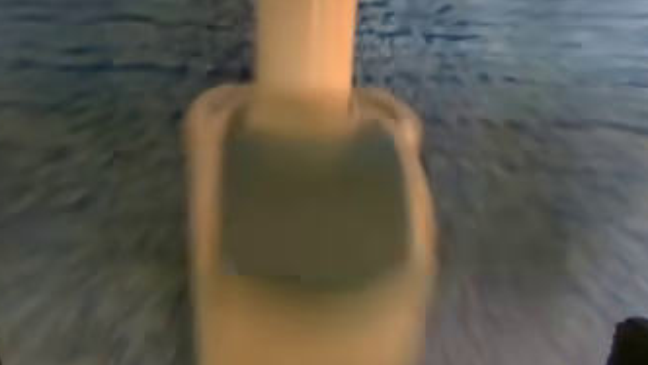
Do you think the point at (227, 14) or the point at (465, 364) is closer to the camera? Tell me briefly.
That would be the point at (227, 14).

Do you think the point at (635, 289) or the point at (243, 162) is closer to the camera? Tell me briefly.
That would be the point at (243, 162).

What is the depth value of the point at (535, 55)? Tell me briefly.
Somewhere near 11 centimeters.

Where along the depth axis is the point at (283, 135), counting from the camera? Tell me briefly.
Depth: 10 centimeters.

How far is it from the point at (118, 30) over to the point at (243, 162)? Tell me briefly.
About 3 centimeters, straight-line.

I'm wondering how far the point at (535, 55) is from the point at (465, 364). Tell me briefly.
roughly 6 centimeters

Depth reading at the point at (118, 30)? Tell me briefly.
I'd estimate 10 centimeters.

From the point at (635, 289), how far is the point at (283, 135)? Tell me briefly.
Close to 8 centimeters.

